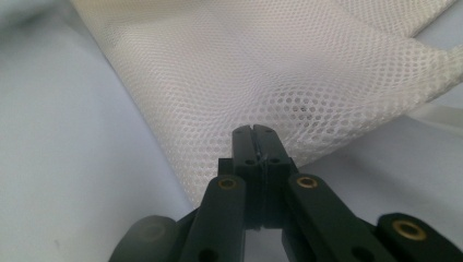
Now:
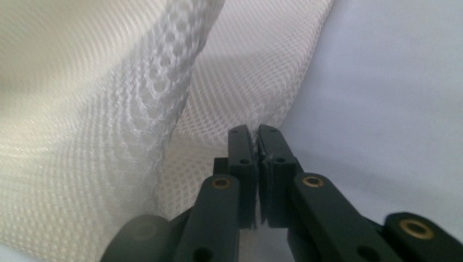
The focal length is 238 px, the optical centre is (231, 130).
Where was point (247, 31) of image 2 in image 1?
out of view
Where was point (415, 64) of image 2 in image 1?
out of view
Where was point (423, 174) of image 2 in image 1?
out of view
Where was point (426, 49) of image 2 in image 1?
out of view
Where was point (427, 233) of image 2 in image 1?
on the gripper
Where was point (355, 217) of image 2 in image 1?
on the gripper
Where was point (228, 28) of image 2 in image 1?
out of view
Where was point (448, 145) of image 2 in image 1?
out of view
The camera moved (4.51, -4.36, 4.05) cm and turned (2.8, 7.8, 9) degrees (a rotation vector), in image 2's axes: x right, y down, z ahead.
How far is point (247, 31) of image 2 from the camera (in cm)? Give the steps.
In image 1: out of view, so can't triangulate
Estimated depth ≈ 18.3 cm
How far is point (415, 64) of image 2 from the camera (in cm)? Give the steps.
In image 1: out of view, so can't triangulate
Estimated depth ≈ 15.0 cm
